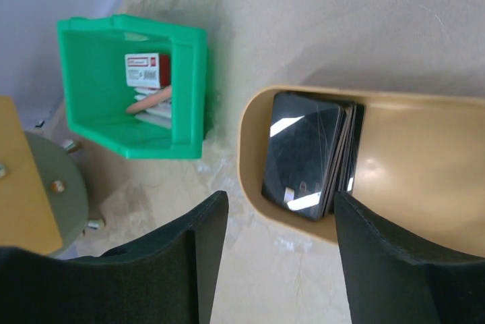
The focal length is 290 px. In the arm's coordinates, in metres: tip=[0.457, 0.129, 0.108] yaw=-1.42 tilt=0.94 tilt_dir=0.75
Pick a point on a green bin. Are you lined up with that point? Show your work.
Green bin: pixel (188, 88)
Where the gripper would land, going straight down: (348, 173)
Error right in the image ≈ -0.146 m
Error up in the image ≈ 0.067 m
Image right, in the arm's axes = (cos(yaw), sin(yaw)) = (cos(-1.42), sin(-1.42)) = (0.150, -0.989)
Image up, in the arm's axes = (-sin(yaw), cos(yaw)) = (0.989, 0.150)
Move = error right * image right + error up * image up = -0.146 * (0.150, -0.989) + 0.067 * (0.989, 0.150) = (0.044, 0.154) m
Goal = tip + move = (0.457, 0.129) + (0.044, 0.154) = (0.501, 0.283) m
Length of the move = sqrt(0.044^2 + 0.154^2) = 0.160 m
Lined up (within 0.02 m)? 0.160 >= 0.02, so no
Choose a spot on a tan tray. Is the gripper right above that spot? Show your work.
Tan tray: pixel (437, 175)
Where the gripper would land, going straight down: (348, 173)
Error right in the image ≈ 0.056 m
Error up in the image ≈ 0.004 m
Image right, in the arm's axes = (cos(yaw), sin(yaw)) = (cos(-1.42), sin(-1.42)) = (0.150, -0.989)
Image up, in the arm's axes = (-sin(yaw), cos(yaw)) = (0.989, 0.150)
Move = error right * image right + error up * image up = 0.056 * (0.150, -0.989) + 0.004 * (0.989, 0.150) = (0.012, -0.055) m
Goal = tip + move = (0.457, 0.129) + (0.012, -0.055) = (0.469, 0.074) m
Length of the move = sqrt(0.012^2 + (-0.055)^2) = 0.056 m
Lined up (within 0.02 m)? 0.056 >= 0.02, so no
